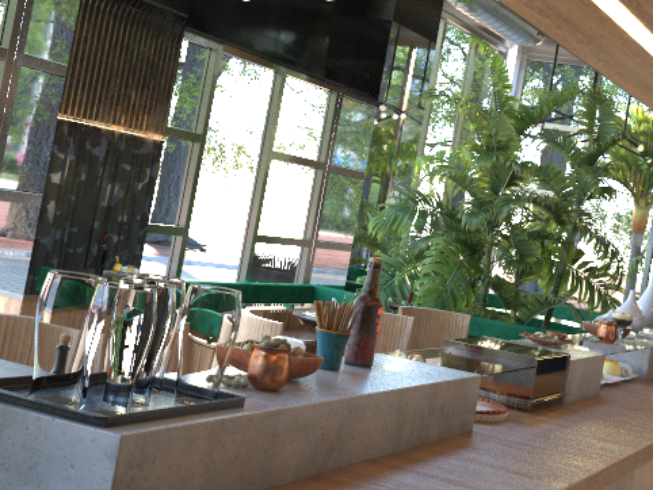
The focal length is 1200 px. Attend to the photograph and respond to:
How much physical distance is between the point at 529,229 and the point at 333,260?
79.9 inches

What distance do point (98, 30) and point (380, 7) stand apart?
3.93 metres

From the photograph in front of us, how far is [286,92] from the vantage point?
10165 millimetres

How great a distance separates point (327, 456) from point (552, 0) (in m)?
1.03

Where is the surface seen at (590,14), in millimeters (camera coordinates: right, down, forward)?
(491, -434, 2201)

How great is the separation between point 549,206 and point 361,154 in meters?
1.74

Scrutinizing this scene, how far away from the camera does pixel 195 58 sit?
354 inches

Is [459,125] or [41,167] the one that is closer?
[41,167]

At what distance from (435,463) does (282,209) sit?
7758mm

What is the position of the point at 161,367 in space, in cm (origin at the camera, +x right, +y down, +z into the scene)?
(-29, 22, 226)

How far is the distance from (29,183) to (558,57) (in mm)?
8531

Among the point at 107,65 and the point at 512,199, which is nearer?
the point at 107,65

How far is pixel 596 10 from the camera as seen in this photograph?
215 centimetres

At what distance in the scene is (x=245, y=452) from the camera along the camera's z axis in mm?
2220

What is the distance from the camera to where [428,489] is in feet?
8.17

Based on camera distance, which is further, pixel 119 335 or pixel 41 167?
pixel 41 167

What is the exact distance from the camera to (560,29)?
242cm

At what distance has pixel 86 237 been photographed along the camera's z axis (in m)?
7.59

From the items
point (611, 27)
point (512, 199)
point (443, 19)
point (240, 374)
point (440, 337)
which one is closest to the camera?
point (611, 27)

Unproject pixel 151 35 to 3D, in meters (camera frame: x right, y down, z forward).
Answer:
(-1.09, -1.32, 7.77)

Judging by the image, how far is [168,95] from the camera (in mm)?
8041

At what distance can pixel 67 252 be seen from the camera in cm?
747

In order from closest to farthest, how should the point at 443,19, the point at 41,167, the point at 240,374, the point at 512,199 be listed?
the point at 240,374
the point at 41,167
the point at 512,199
the point at 443,19
